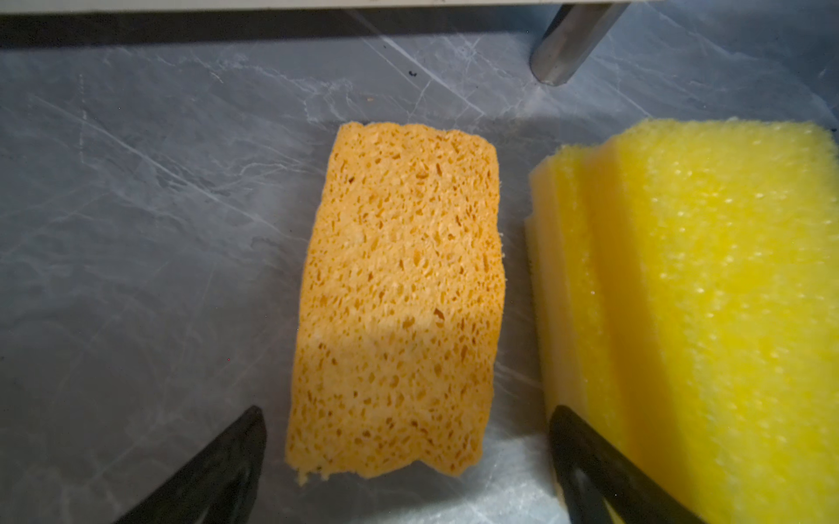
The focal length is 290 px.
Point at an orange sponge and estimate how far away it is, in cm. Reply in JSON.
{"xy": [399, 295], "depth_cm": 9.8}
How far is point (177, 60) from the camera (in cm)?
13.7
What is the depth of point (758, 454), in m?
0.065
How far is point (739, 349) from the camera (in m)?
0.070
